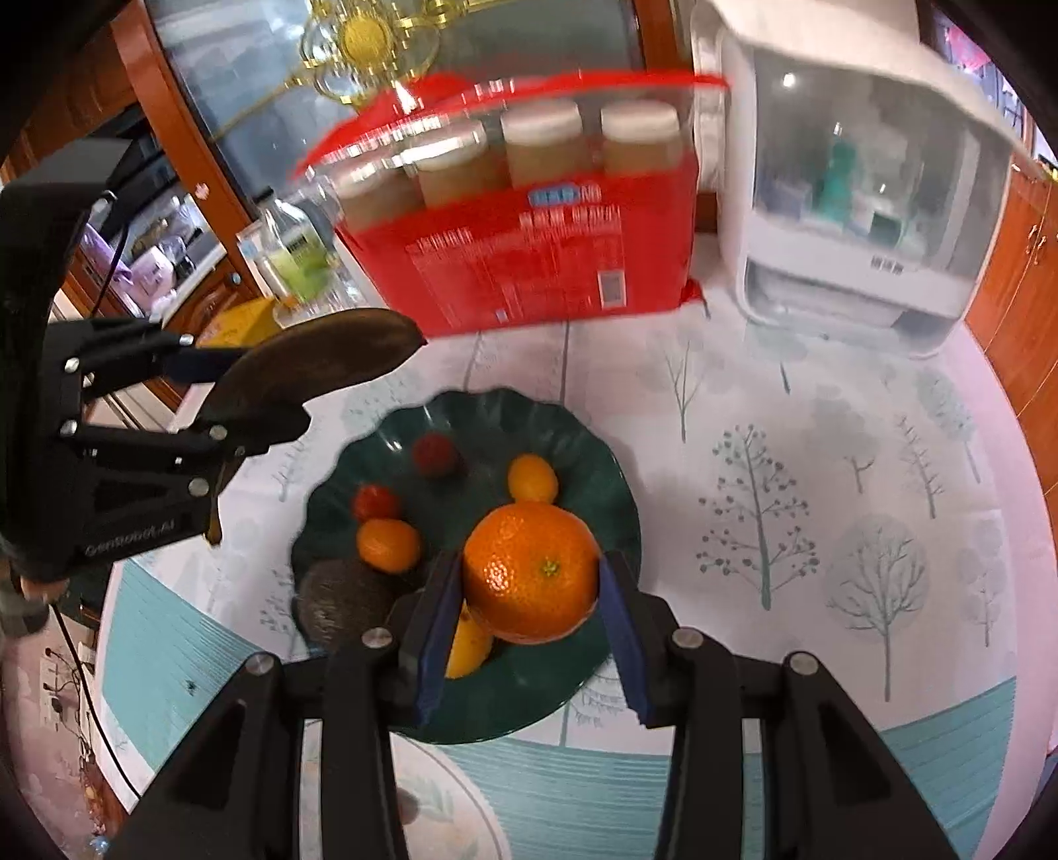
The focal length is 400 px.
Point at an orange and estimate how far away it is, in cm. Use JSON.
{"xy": [530, 559], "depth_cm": 11.3}
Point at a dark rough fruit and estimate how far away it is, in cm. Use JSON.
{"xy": [343, 599], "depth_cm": 19.9}
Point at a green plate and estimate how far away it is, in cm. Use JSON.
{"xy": [523, 682], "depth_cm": 19.8}
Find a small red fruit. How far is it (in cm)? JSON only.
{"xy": [376, 503], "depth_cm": 26.1}
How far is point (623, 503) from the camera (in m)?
0.23
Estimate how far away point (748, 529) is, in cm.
22.7
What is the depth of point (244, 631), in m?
0.26
